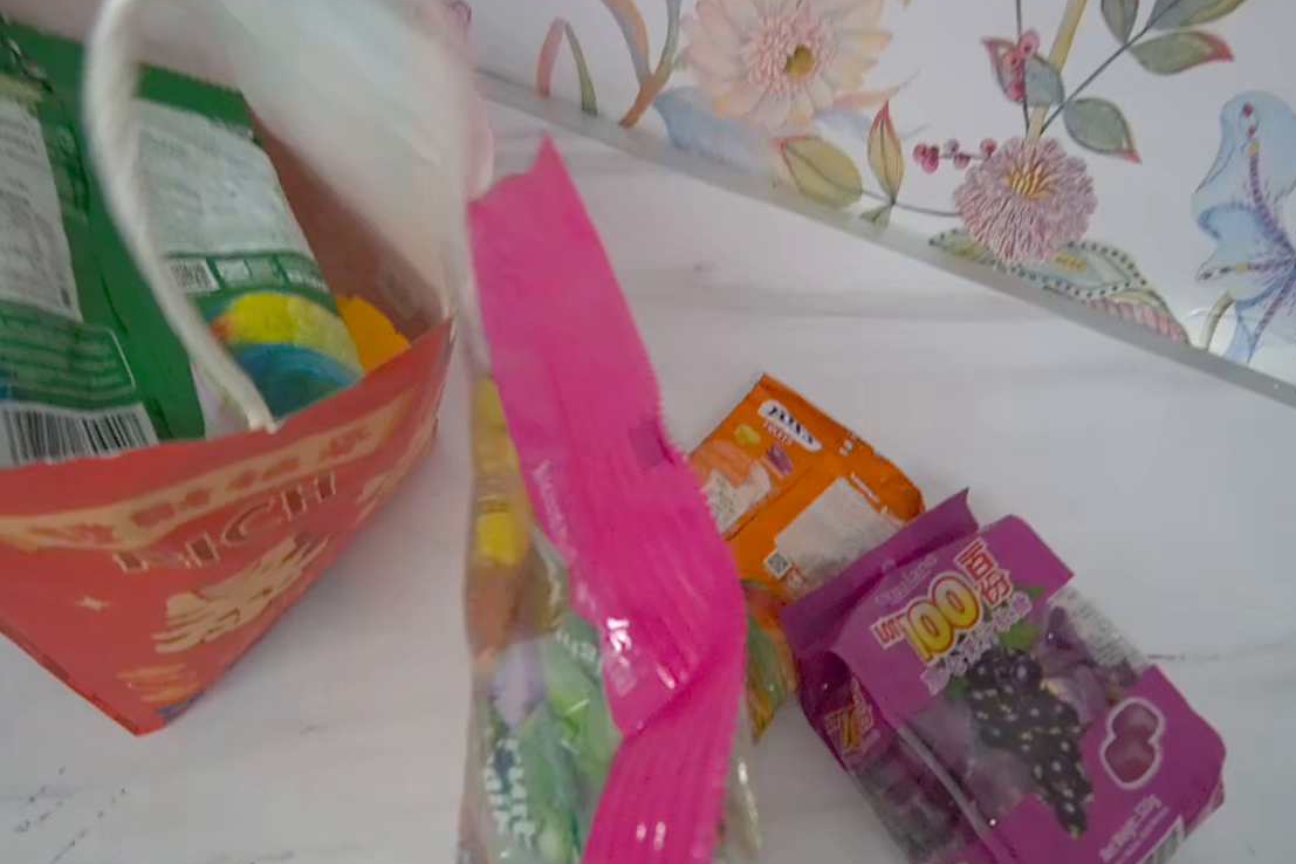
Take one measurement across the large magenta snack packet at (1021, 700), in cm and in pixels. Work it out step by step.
Physical size ≈ 14.0 cm
Opposite edges: (885, 823), (1108, 623)
Size in the image = √((1108 - 885)² + (823 - 623)²) = 300 px
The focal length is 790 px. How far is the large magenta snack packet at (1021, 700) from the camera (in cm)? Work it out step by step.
Depth = focal length · physical size / size in the image = 790 · 14.0 / 300 = 36.9 cm
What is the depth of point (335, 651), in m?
0.390
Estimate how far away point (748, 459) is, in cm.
43.5
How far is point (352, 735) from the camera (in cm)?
37.4
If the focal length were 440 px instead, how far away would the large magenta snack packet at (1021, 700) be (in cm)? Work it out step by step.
Depth = focal length · physical size / size in the image = 440 · 14.0 / 300 = 20.5 cm
